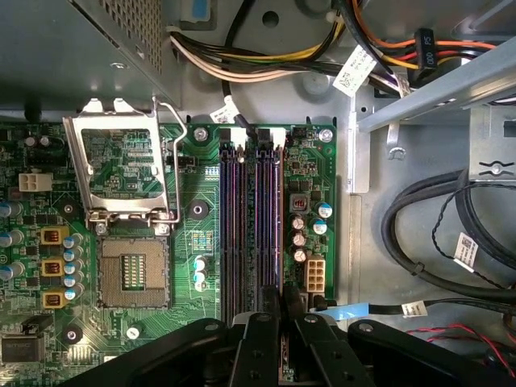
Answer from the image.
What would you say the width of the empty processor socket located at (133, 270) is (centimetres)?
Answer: That'd be about 4.0 cm.
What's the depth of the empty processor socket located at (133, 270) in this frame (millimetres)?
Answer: Close to 185 mm.
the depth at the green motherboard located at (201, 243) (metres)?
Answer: It's roughly 0.186 m from the lens.
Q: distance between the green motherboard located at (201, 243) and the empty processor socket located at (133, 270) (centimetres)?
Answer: Best guess: 4.3 cm.
